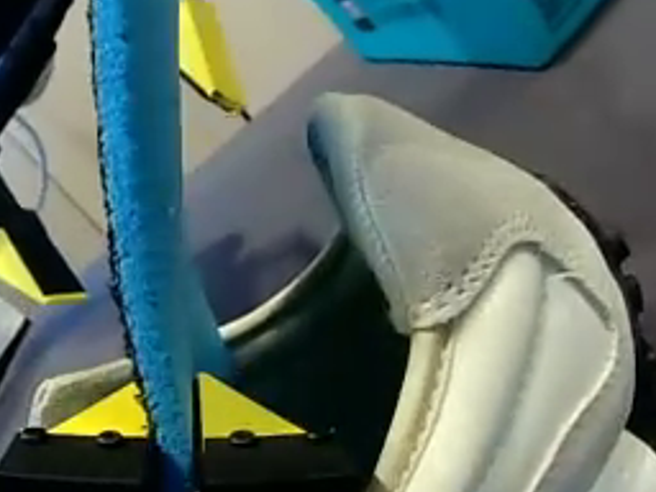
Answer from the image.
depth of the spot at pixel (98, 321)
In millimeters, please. 560 millimeters from the camera.
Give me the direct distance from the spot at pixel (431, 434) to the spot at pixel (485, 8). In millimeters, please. Around 301 millimeters, point to point.
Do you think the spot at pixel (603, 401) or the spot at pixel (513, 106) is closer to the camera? The spot at pixel (603, 401) is closer to the camera.
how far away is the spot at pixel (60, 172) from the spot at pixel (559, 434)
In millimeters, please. It comes to 1974 millimeters.
